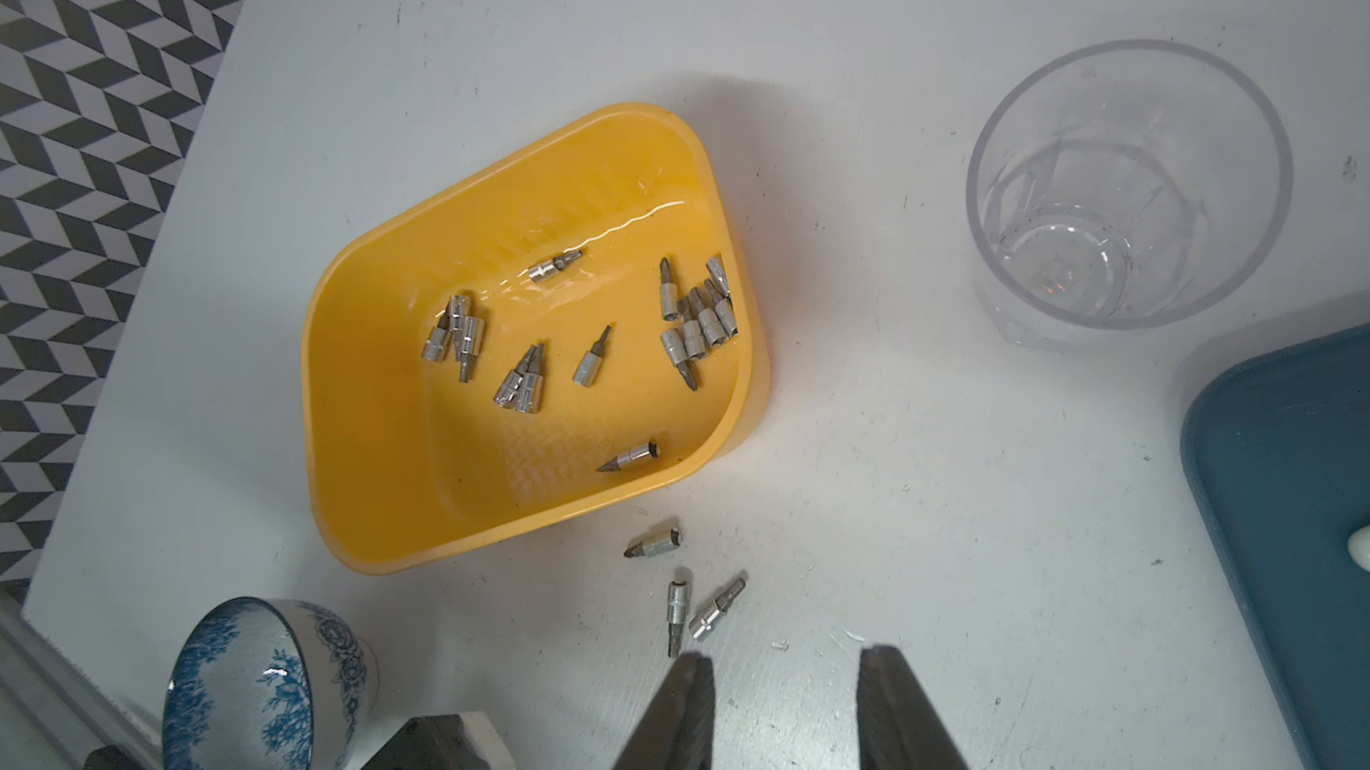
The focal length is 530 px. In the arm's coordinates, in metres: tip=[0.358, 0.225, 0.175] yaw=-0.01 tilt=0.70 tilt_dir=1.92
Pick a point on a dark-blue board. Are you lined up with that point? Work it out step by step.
Dark-blue board: at (1331, 527)
Going straight down, the gripper lands at: (845, 543)
Gap right in the picture ~ 0.180 m
Gap up in the picture ~ 0.014 m
Picture right, in the arm's axes = (cos(yaw), sin(yaw)) = (cos(-0.01), sin(-0.01)) = (1.000, -0.010)
Picture up, in the arm's axes = (-sin(yaw), cos(yaw)) = (0.010, 1.000)
Move = gap right * picture right + gap up * picture up = 0.180 * (1.000, -0.010) + 0.014 * (0.010, 1.000) = (0.180, 0.012) m
Target = tip + move = (0.358, 0.225) + (0.180, 0.012) = (0.538, 0.237) m
Length of the move = sqrt(0.180**2 + 0.012**2) = 0.180 m
Lined up (within 0.02 m)? 0.180 >= 0.02, so no
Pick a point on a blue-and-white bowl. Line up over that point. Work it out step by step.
Blue-and-white bowl: at (235, 690)
Going straight down, the gripper lands at: (845, 543)
Gap right in the picture ~ -0.342 m
Gap up in the picture ~ -0.087 m
Picture right, in the arm's axes = (cos(yaw), sin(yaw)) = (cos(-0.01), sin(-0.01)) = (1.000, -0.010)
Picture up, in the arm's axes = (-sin(yaw), cos(yaw)) = (0.010, 1.000)
Move = gap right * picture right + gap up * picture up = -0.342 * (1.000, -0.010) + (-0.087) * (0.010, 1.000) = (-0.343, -0.084) m
Target = tip + move = (0.358, 0.225) + (-0.343, -0.084) = (0.015, 0.141) m
Length of the move = sqrt((-0.343)**2 + (-0.084)**2) = 0.353 m
Lined up already (within 0.02 m)? 0.353 >= 0.02, so no
